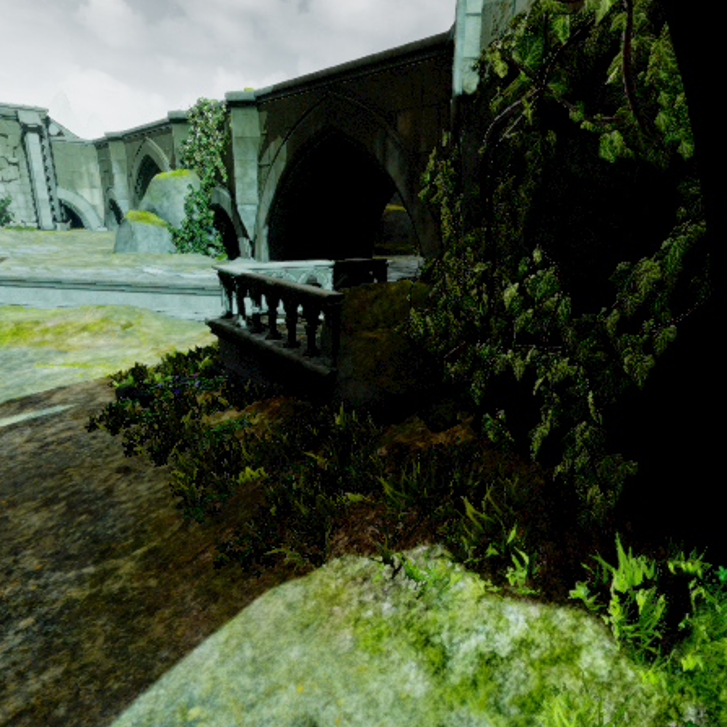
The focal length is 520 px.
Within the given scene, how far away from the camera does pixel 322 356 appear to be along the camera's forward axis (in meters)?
7.23

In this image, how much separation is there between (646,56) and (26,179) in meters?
33.8

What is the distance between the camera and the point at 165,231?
18.9m

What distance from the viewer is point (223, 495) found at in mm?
5345

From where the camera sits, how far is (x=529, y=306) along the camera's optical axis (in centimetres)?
453

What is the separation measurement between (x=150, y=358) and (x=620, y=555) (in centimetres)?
976

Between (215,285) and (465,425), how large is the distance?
10.2 metres

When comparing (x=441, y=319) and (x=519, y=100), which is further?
(x=441, y=319)

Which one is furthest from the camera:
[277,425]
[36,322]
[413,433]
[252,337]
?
[36,322]

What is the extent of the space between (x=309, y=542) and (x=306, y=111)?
1174 cm

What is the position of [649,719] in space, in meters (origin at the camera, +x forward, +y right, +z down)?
(2.95, 1.73, 2.15)

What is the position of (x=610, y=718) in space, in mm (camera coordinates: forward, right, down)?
(2991, 1509, 2155)

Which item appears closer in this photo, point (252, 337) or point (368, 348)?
point (368, 348)

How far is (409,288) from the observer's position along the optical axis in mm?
7325

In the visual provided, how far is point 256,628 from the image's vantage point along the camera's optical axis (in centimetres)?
384

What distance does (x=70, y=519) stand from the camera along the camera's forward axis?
18.1 feet

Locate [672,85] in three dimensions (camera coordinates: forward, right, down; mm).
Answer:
(2630, 1648, -1476)

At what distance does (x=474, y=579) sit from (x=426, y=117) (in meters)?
8.94

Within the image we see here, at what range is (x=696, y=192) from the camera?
3.16m

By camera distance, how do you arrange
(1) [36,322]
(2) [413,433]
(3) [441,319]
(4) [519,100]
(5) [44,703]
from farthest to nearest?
(1) [36,322], (3) [441,319], (2) [413,433], (4) [519,100], (5) [44,703]

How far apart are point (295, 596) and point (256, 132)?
14.5 meters

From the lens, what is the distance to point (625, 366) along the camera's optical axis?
3654 millimetres

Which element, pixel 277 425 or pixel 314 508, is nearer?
pixel 314 508
